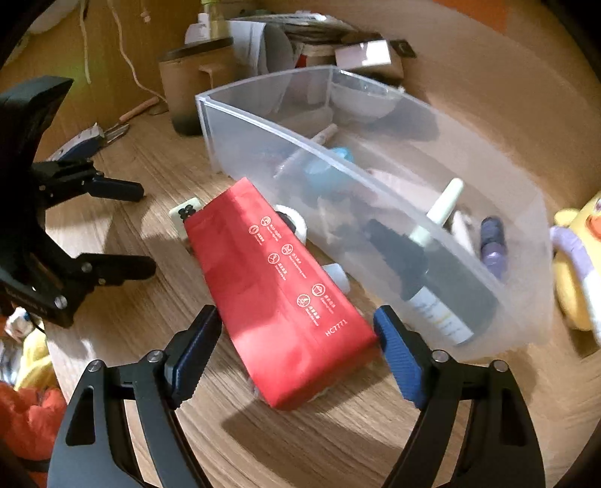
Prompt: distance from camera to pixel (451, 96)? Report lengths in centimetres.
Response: From the viewpoint of this photo, pixel (451, 96) is 20.7 cm away.

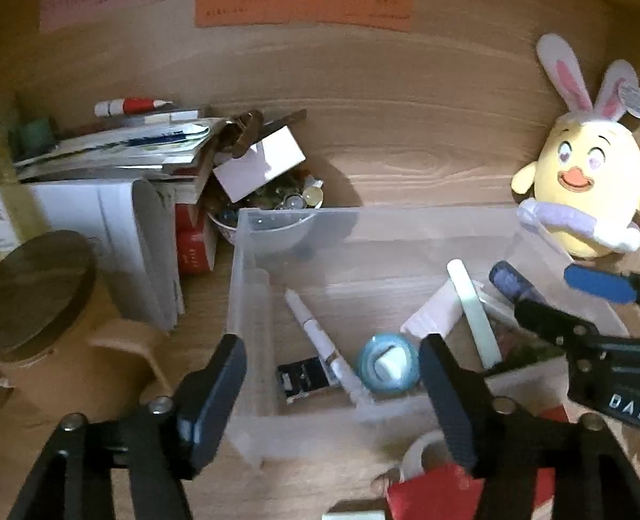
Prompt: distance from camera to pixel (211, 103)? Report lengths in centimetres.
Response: From the viewpoint of this photo, pixel (211, 103) is 28.3 cm away.

